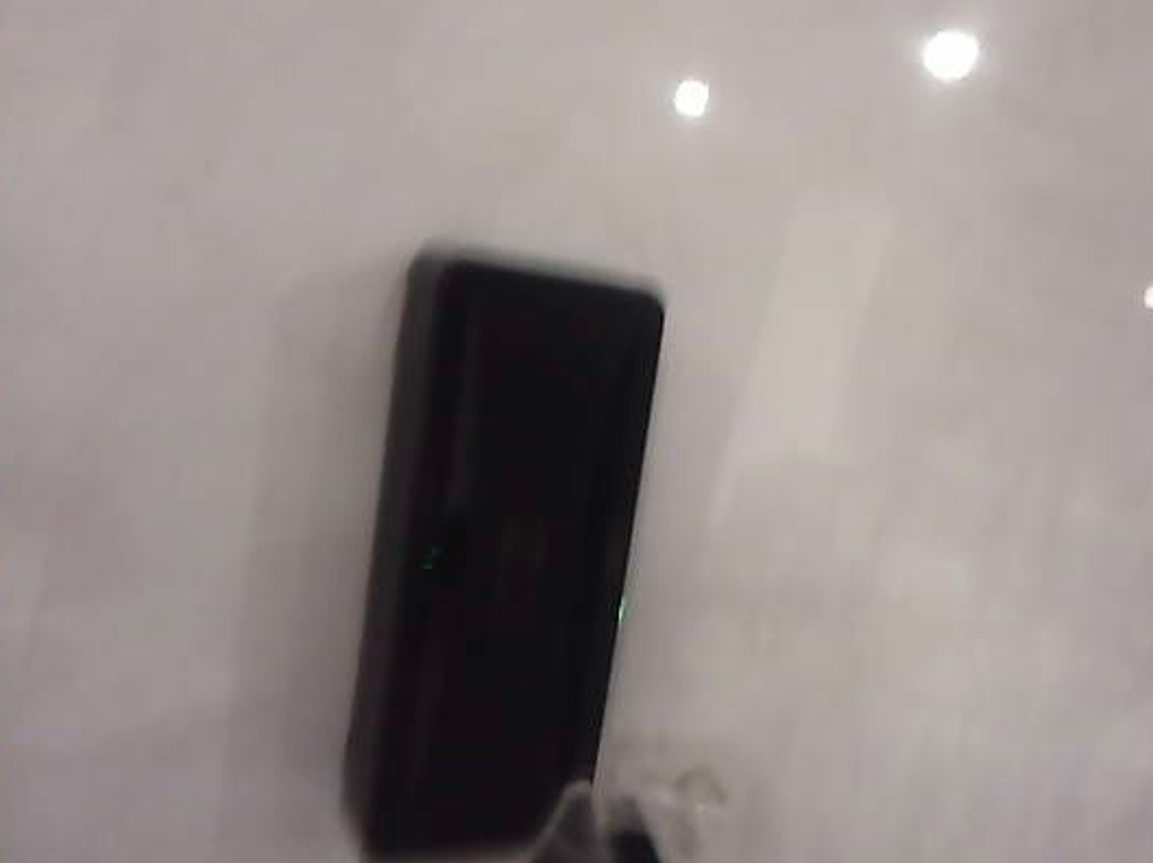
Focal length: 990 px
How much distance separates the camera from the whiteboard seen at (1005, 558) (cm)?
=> Approximately 29.8 cm
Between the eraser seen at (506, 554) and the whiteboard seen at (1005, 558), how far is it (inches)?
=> Approximately 6.2 in
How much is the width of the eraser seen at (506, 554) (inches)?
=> Approximately 2.2 in
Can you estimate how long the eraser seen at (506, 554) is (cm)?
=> Approximately 13.3 cm
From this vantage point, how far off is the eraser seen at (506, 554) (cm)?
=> Approximately 21.5 cm
